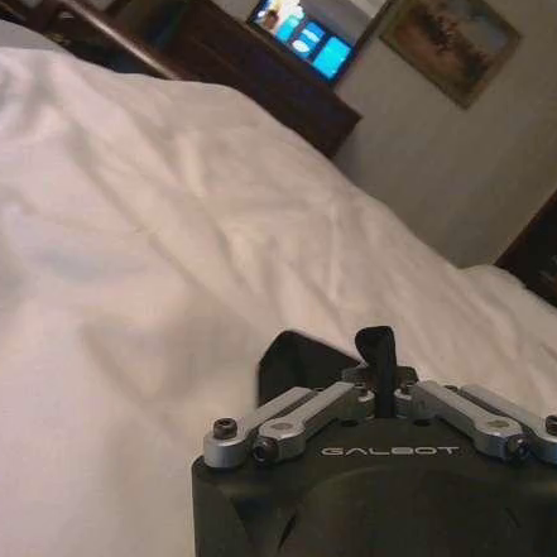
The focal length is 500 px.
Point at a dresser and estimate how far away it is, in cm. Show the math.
Location: (226, 52)
Opposite edges: (175, 20), (351, 130)
Span in the image = sqrt((351 - 175)**2 + (130 - 20)**2) = 208 px
Actual span ~ 115.1 cm
Distance = focal length * actual span / span in the image = 500 * 115.1 / 208 = 276.7 cm
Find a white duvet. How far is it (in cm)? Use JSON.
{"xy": [139, 226], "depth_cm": 28.3}
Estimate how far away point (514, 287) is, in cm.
158.4
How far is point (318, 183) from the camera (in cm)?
89.2
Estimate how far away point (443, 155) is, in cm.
361.2
